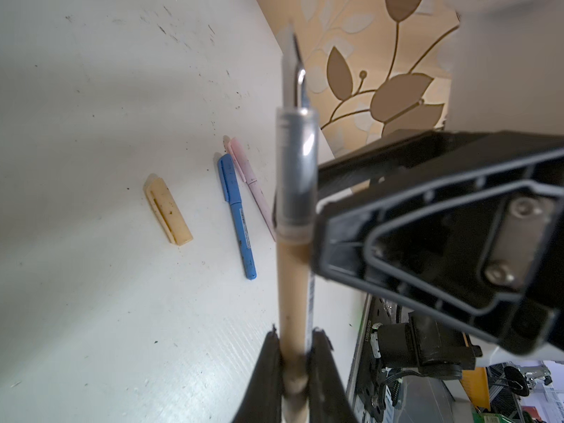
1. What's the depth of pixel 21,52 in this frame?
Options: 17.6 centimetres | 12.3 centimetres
17.6 centimetres
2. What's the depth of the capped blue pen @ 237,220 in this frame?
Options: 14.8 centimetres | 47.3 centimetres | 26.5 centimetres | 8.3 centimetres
26.5 centimetres
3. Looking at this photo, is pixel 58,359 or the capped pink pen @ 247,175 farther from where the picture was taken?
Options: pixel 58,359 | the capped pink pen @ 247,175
the capped pink pen @ 247,175
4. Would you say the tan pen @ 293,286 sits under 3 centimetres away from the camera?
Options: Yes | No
No
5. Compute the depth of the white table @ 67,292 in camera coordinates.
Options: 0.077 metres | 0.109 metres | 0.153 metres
0.153 metres
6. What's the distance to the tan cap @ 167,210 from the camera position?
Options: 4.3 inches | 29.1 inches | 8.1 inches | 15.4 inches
8.1 inches
